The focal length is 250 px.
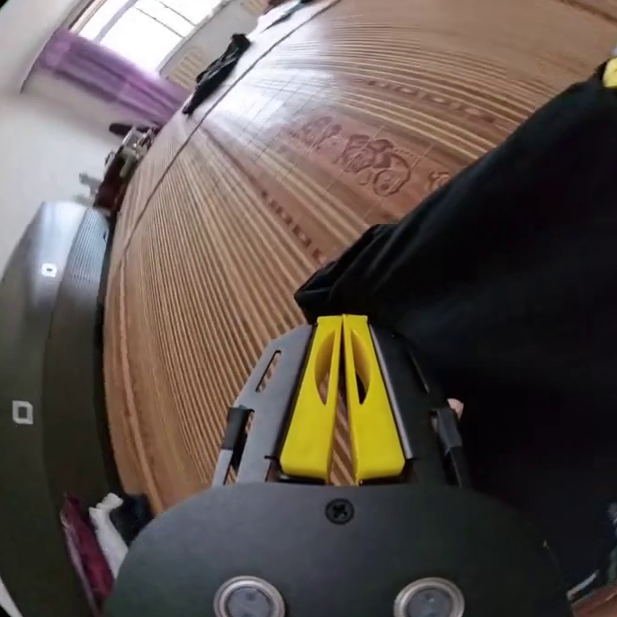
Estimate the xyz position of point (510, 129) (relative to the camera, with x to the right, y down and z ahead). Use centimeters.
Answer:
(14.5, -13.7, 12.2)

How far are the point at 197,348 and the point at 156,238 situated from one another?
354mm

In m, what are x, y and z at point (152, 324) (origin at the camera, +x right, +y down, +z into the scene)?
(-0.286, 0.026, 0.420)

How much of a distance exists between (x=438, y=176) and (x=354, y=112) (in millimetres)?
135

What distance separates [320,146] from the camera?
235mm

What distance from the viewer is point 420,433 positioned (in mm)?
65

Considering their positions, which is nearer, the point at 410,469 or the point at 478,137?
the point at 410,469

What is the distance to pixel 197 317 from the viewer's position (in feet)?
1.03

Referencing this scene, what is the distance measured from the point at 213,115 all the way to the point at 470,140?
2.070ft

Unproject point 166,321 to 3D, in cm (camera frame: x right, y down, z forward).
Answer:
(-22.8, 1.9, 37.7)

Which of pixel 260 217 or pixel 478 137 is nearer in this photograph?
pixel 478 137

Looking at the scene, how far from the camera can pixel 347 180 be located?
204 millimetres

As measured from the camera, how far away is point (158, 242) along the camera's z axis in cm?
48.9

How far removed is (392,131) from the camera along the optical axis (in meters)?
0.18

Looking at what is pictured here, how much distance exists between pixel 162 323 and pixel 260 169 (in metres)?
0.28

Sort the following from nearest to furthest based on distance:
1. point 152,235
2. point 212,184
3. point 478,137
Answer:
point 478,137 → point 212,184 → point 152,235

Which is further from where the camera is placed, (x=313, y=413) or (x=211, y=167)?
(x=211, y=167)

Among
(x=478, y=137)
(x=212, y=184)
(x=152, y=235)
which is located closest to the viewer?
(x=478, y=137)

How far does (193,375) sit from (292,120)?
34.5 cm

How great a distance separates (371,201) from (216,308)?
8.05 inches

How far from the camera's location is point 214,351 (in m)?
0.28

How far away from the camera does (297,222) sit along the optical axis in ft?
0.76

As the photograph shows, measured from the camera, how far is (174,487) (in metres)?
0.30
